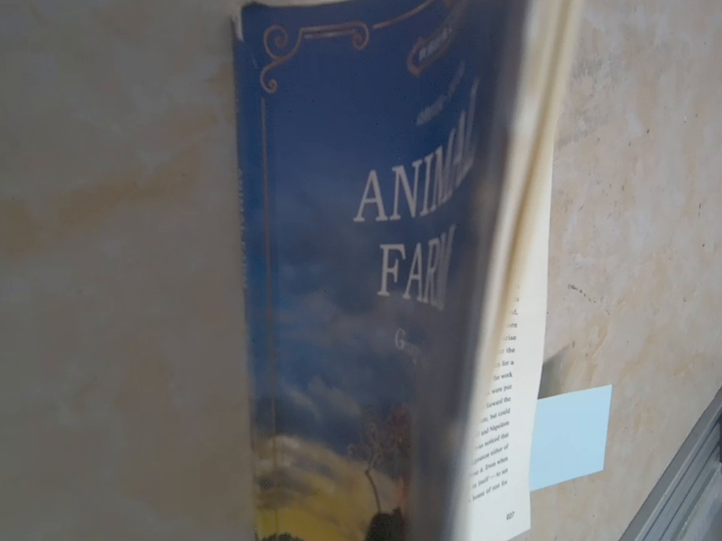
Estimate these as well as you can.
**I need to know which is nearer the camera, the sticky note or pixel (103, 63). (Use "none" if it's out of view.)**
Pixel (103, 63), it seems.

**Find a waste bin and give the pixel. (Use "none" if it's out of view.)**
none

